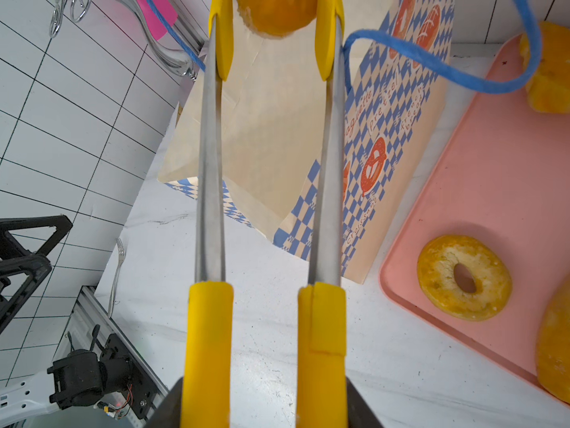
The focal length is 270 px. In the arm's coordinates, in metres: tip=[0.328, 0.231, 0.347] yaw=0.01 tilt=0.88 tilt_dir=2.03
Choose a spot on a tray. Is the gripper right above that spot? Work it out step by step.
Tray: at (542, 184)
Where the gripper would land: (265, 390)
Offset right in the image ~ 0.210 m
Offset up in the image ~ 0.177 m
Image right, in the arm's axes = (cos(yaw), sin(yaw)) = (cos(0.01), sin(0.01)) = (1.000, 0.010)
Image up, in the arm's axes = (-sin(yaw), cos(yaw)) = (-0.010, 1.000)
Move = offset right * image right + offset up * image up = 0.210 * (1.000, 0.010) + 0.177 * (-0.010, 1.000) = (0.208, 0.179) m
Goal = tip + move = (0.328, 0.231) + (0.208, 0.179) = (0.536, 0.410) m
Distance to move = sqrt(0.208**2 + 0.179**2) = 0.274 m
Lined up (within 0.02 m)? 0.274 >= 0.02, so no
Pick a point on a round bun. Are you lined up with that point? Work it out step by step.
Round bun: at (452, 250)
Where the gripper would land: (265, 390)
Offset right in the image ~ 0.105 m
Offset up in the image ~ 0.106 m
Image right, in the arm's axes = (cos(yaw), sin(yaw)) = (cos(0.01), sin(0.01)) = (1.000, 0.010)
Image up, in the arm's axes = (-sin(yaw), cos(yaw)) = (-0.010, 1.000)
Move = offset right * image right + offset up * image up = 0.105 * (1.000, 0.010) + 0.106 * (-0.010, 1.000) = (0.104, 0.107) m
Goal = tip + move = (0.328, 0.231) + (0.104, 0.107) = (0.432, 0.338) m
Distance to move = sqrt(0.104**2 + 0.107**2) = 0.149 m
Lined up (within 0.02 m)? 0.149 >= 0.02, so no
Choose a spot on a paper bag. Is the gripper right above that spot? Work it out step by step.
Paper bag: at (391, 98)
Where the gripper would land: (265, 390)
Offset right in the image ~ 0.058 m
Offset up in the image ~ 0.204 m
Image right, in the arm's axes = (cos(yaw), sin(yaw)) = (cos(0.01), sin(0.01)) = (1.000, 0.010)
Image up, in the arm's axes = (-sin(yaw), cos(yaw)) = (-0.010, 1.000)
Move = offset right * image right + offset up * image up = 0.058 * (1.000, 0.010) + 0.204 * (-0.010, 1.000) = (0.056, 0.205) m
Goal = tip + move = (0.328, 0.231) + (0.056, 0.205) = (0.384, 0.436) m
Distance to move = sqrt(0.056**2 + 0.205**2) = 0.213 m
Lined up (within 0.02 m)? 0.213 >= 0.02, so no
